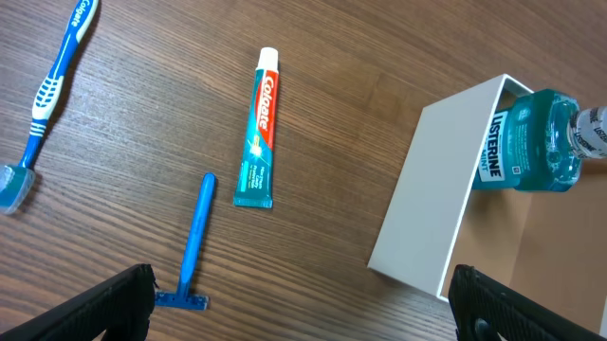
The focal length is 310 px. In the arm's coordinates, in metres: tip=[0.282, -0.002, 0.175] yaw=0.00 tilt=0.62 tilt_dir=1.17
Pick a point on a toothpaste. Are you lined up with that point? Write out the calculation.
Toothpaste: at (253, 188)
Going straight down, the gripper lands at: (244, 230)
Offset right in the image ≈ 0.006 m
Offset up in the image ≈ 0.038 m
Image right, in the arm's axes = (cos(yaw), sin(yaw)) = (cos(0.00), sin(0.00)) = (1.000, 0.000)
Image up, in the arm's axes = (-sin(yaw), cos(yaw)) = (0.000, 1.000)
Move = offset right * image right + offset up * image up = 0.006 * (1.000, 0.000) + 0.038 * (0.000, 1.000) = (0.006, 0.038) m
Target = tip + move = (0.282, -0.002) + (0.006, 0.038) = (0.288, 0.036) m
Length of the move = sqrt(0.006^2 + 0.038^2) = 0.038 m
Lined up (within 0.02 m)? 0.038 >= 0.02, so no
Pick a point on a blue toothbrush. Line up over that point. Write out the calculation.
Blue toothbrush: at (17, 175)
Going straight down, the gripper lands at: (244, 230)
Offset right in the image ≈ -0.165 m
Offset up in the image ≈ 0.042 m
Image right, in the arm's axes = (cos(yaw), sin(yaw)) = (cos(0.00), sin(0.00)) = (1.000, 0.000)
Image up, in the arm's axes = (-sin(yaw), cos(yaw)) = (0.000, 1.000)
Move = offset right * image right + offset up * image up = -0.165 * (1.000, 0.000) + 0.042 * (0.000, 1.000) = (-0.165, 0.042) m
Target = tip + move = (0.282, -0.002) + (-0.165, 0.042) = (0.117, 0.040) m
Length of the move = sqrt((-0.165)^2 + 0.042^2) = 0.170 m
Lined up before the move (within 0.02 m)? 0.170 >= 0.02, so no
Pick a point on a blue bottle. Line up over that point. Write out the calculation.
Blue bottle: at (544, 135)
Going straight down, the gripper lands at: (244, 230)
Offset right in the image ≈ 0.190 m
Offset up in the image ≈ 0.074 m
Image right, in the arm's axes = (cos(yaw), sin(yaw)) = (cos(0.00), sin(0.00)) = (1.000, 0.000)
Image up, in the arm's axes = (-sin(yaw), cos(yaw)) = (0.000, 1.000)
Move = offset right * image right + offset up * image up = 0.190 * (1.000, 0.000) + 0.074 * (0.000, 1.000) = (0.190, 0.074) m
Target = tip + move = (0.282, -0.002) + (0.190, 0.074) = (0.472, 0.072) m
Length of the move = sqrt(0.190^2 + 0.074^2) = 0.204 m
Lined up before the move (within 0.02 m)? 0.204 >= 0.02, so no
